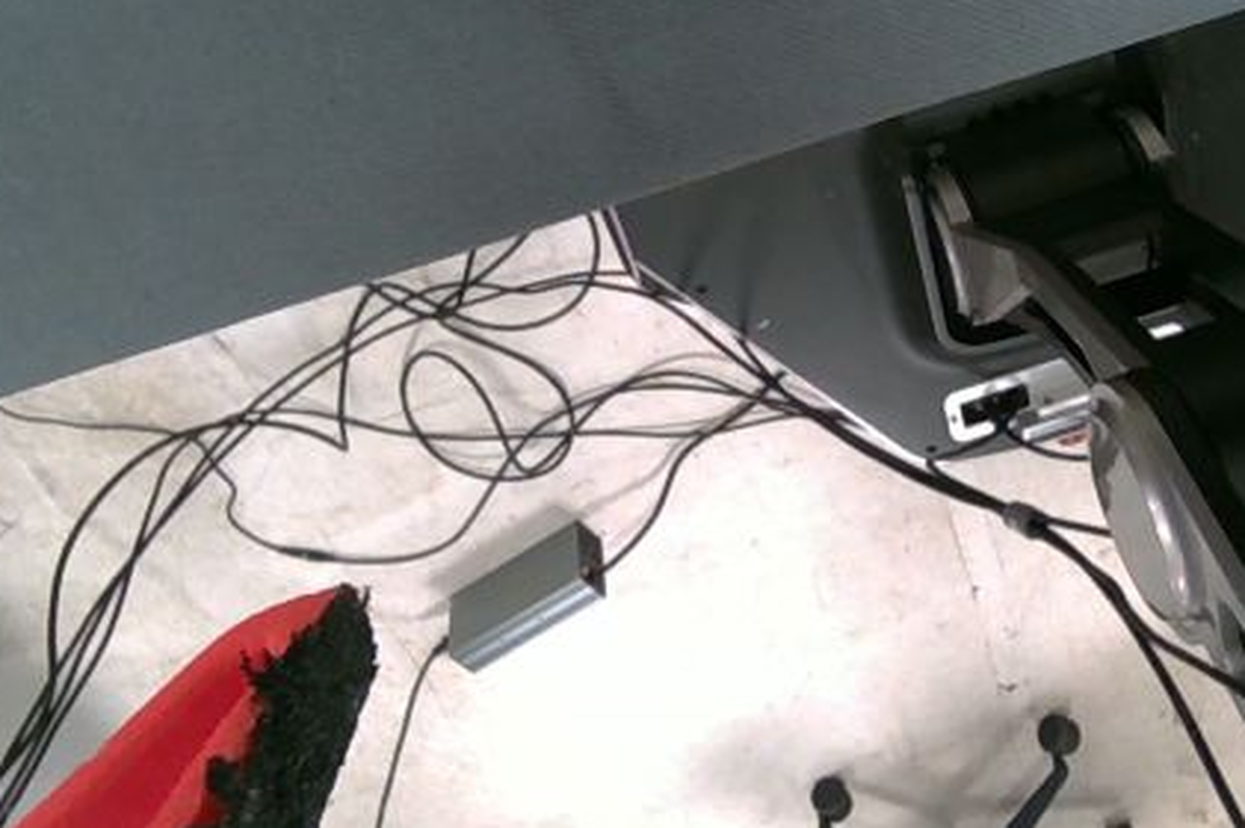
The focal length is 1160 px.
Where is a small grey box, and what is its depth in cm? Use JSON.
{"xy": [545, 584], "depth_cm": 141.5}
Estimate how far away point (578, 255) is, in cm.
121.6
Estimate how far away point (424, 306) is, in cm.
122.2
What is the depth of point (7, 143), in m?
0.163
